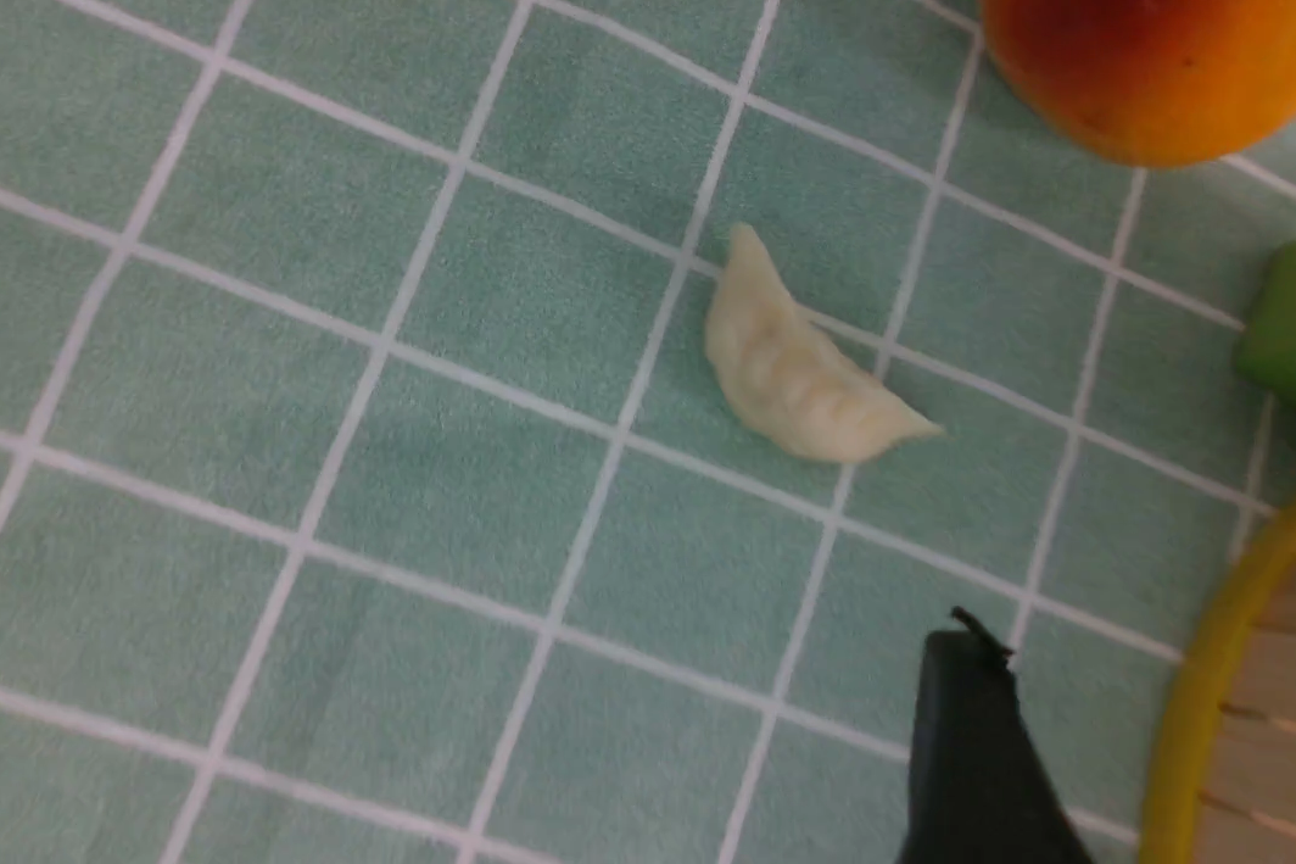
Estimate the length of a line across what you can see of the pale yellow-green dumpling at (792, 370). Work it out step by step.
True size ~ 2.6 cm
Endpoints: (741, 419), (828, 337)
Size in the image = sqrt((828 - 741)**2 + (419 - 337)**2) = 120 px
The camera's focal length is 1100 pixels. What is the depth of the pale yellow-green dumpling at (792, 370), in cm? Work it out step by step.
Depth = focal length * true size / size in the image = 1100 * 2.6 / 120 = 23.8 cm
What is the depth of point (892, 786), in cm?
23.1
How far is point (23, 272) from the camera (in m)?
0.200
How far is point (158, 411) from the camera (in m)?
0.202
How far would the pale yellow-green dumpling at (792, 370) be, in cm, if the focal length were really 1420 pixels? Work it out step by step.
Depth = focal length * true size / size in the image = 1420 * 2.6 / 120 = 30.8 cm
